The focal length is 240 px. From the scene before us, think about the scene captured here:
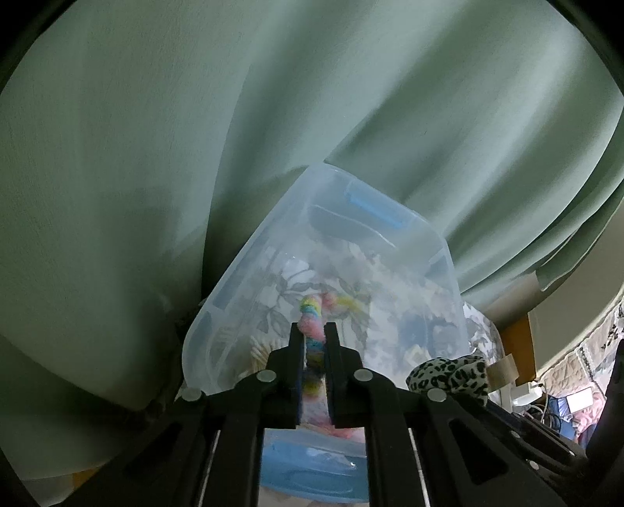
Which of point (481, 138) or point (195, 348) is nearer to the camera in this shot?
point (195, 348)

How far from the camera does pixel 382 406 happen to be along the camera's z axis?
63 mm

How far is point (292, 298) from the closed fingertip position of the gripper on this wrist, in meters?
0.218

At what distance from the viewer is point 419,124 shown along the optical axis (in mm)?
271

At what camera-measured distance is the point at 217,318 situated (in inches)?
4.80

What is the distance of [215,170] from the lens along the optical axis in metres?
0.256

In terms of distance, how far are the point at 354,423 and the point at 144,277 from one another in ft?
0.903

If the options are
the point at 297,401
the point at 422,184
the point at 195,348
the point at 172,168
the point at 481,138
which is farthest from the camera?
the point at 422,184

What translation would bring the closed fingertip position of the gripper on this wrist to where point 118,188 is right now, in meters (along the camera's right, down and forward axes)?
(-0.156, -0.100, 0.010)

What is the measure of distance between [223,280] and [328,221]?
241mm

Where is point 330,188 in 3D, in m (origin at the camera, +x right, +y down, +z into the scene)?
(0.027, -0.106, 0.309)

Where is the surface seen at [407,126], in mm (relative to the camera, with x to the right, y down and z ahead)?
(141, -205, 283)

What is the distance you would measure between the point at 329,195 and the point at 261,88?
174mm

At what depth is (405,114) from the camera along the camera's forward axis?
10.80 inches

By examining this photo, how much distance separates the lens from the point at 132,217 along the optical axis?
0.175 m

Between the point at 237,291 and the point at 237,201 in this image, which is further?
the point at 237,201

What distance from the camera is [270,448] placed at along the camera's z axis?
4.30 inches

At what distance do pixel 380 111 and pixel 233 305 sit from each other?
338 millimetres

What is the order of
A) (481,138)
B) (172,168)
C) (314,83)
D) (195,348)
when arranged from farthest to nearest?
(481,138)
(314,83)
(172,168)
(195,348)

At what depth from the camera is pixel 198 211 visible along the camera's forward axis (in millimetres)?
279

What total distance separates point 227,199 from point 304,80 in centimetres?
21.9

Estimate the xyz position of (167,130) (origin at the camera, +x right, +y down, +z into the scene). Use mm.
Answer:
(-119, -115, 149)

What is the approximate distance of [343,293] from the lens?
39.0 cm

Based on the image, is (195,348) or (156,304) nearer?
(195,348)

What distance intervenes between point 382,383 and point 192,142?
240 millimetres

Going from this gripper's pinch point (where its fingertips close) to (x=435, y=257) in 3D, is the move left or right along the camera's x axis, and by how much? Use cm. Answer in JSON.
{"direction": "right", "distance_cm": 16.3}

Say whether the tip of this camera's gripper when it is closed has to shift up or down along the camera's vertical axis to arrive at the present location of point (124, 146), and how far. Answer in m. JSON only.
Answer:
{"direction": "up", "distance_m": 0.126}
